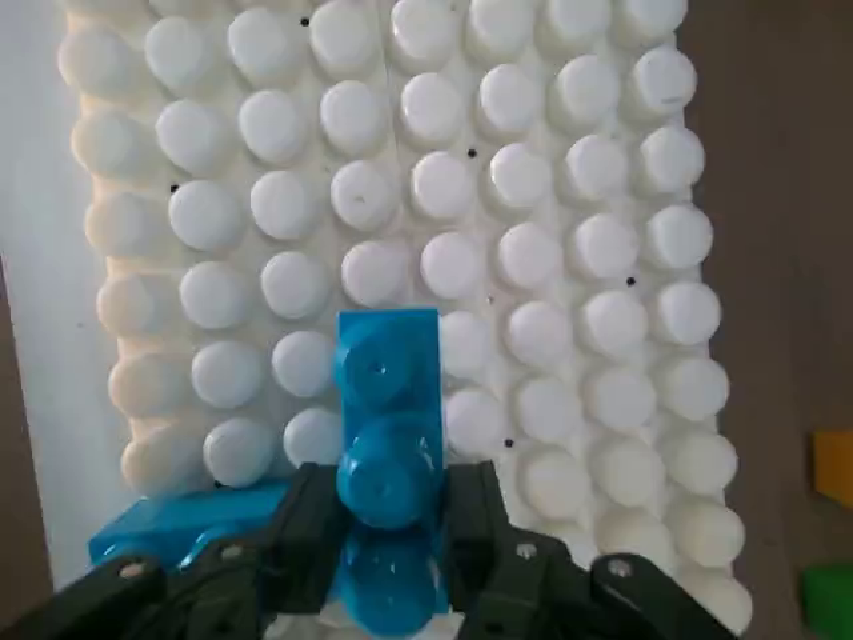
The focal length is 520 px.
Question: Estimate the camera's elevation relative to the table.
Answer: About 232 millimetres

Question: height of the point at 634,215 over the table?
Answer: About 30 millimetres

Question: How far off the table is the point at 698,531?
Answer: About 34 millimetres

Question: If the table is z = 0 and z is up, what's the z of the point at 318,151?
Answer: About 22 millimetres

